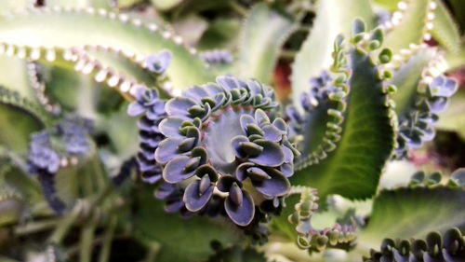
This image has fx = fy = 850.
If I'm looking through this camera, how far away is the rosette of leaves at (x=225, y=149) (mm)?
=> 294 mm
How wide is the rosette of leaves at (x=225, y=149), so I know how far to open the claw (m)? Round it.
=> 0.05 m
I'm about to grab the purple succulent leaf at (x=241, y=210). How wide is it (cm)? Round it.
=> 1 cm
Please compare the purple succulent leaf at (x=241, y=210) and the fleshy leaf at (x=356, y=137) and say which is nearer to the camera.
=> the purple succulent leaf
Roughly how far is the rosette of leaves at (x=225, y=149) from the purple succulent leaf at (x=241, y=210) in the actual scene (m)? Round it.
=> 0.03 m
